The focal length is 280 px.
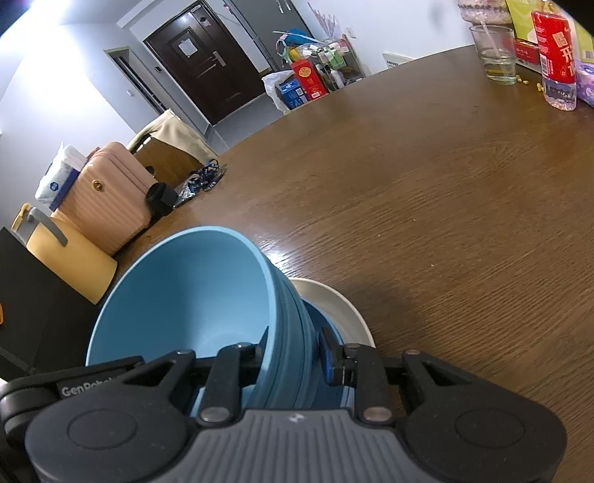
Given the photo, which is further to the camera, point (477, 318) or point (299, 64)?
point (299, 64)

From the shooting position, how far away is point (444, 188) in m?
0.269

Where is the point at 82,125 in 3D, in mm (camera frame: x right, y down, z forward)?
(-2262, -1504, 1931)

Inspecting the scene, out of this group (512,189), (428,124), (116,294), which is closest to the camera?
(116,294)

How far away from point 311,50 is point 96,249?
195.6cm

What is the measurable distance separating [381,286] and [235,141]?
347.1cm

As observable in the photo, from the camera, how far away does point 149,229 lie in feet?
2.118

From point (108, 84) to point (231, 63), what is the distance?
239.8cm

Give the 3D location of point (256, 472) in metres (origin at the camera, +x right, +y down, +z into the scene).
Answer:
(-0.008, 0.036, 0.039)

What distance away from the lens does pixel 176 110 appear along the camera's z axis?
342.6 cm

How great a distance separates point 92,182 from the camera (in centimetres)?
50.6

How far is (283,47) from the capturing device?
210.4cm

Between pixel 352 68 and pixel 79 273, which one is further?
pixel 352 68

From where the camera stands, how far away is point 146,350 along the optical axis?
17.2 centimetres

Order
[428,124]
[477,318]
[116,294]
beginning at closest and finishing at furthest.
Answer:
[116,294] → [477,318] → [428,124]

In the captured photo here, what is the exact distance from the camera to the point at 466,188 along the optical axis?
0.253 meters

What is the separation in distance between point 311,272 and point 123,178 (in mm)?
562

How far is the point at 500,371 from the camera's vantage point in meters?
0.152

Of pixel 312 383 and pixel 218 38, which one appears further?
pixel 218 38

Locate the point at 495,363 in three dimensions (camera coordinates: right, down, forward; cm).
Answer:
(14.5, 7.0, 15.8)

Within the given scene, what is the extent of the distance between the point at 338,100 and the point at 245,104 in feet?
14.991

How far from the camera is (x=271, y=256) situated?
0.342 metres

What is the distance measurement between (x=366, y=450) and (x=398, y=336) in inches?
7.14
